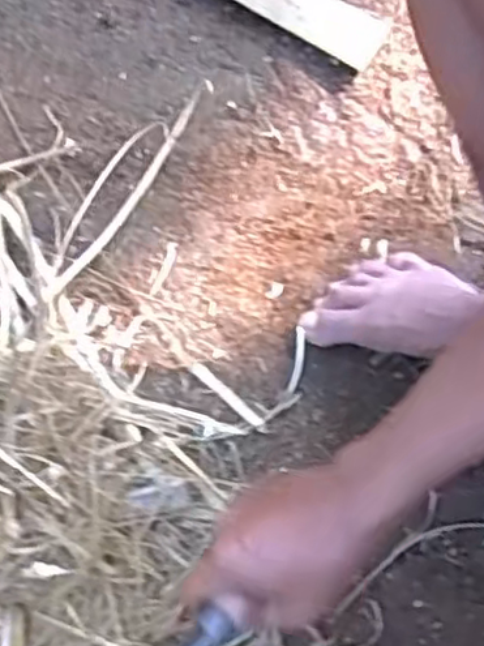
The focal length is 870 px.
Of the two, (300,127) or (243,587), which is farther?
(300,127)

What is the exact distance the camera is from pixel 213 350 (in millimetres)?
694

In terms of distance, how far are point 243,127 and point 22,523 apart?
36.9 cm

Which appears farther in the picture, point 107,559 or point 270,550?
point 107,559

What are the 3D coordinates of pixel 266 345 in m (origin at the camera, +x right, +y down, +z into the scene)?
(0.020, 0.018, 0.694)

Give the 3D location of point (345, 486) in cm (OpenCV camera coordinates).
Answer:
(5.7, 9.0, 47.4)

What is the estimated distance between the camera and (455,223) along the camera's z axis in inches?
28.03

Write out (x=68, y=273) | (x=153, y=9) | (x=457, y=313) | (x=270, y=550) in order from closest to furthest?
(x=270, y=550), (x=457, y=313), (x=68, y=273), (x=153, y=9)

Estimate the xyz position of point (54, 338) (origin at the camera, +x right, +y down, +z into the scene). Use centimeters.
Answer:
(-14.4, 1.2, 66.9)

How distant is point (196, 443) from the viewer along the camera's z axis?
0.672 metres

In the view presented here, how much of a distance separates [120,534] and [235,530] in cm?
18.1

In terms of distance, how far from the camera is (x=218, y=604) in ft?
1.603

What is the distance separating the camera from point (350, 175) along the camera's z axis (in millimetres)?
731

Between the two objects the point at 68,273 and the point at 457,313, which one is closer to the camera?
the point at 457,313

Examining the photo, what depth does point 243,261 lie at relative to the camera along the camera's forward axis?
71.3 centimetres

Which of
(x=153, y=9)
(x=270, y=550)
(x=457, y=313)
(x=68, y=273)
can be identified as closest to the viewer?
(x=270, y=550)

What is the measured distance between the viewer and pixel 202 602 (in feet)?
1.617

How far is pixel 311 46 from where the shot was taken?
74.5 centimetres

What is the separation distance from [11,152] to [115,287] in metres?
0.158

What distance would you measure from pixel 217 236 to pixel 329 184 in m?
0.104

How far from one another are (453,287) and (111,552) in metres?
0.325

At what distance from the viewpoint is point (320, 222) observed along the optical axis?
722 mm

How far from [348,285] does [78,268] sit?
8.61 inches
